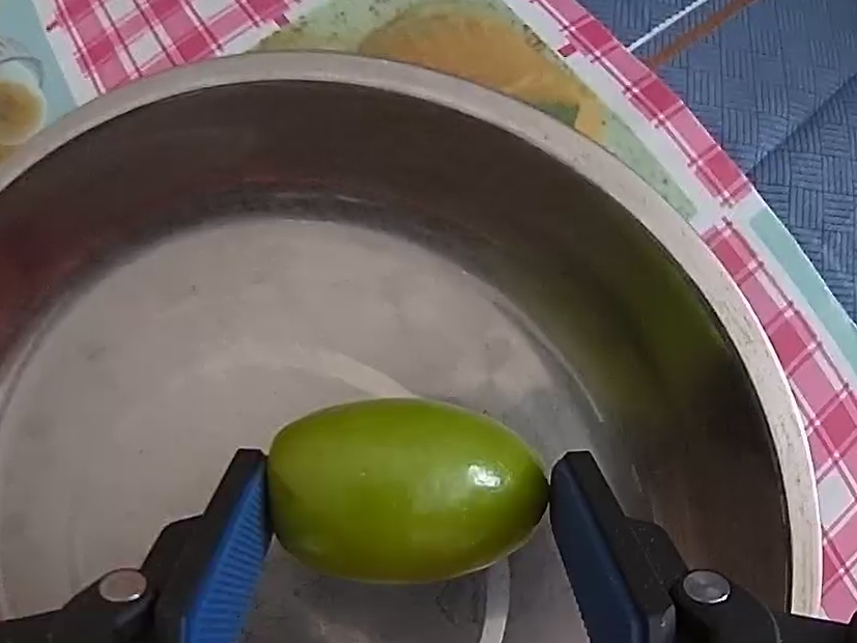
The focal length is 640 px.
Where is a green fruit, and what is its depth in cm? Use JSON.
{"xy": [379, 490], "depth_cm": 10.8}
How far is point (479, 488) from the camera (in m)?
0.110
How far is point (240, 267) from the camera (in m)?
0.157
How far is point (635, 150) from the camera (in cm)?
15.6
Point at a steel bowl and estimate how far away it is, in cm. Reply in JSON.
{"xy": [235, 246], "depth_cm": 15.8}
